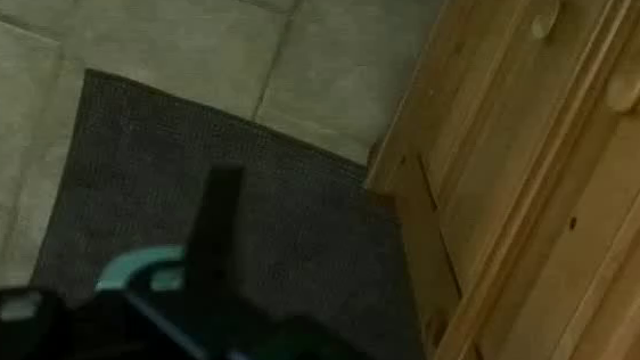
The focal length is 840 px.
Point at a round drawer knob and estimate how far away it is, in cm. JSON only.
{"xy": [628, 83], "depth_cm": 56.8}
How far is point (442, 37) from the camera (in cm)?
113.5
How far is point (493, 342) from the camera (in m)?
0.665
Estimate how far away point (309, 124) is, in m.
1.265
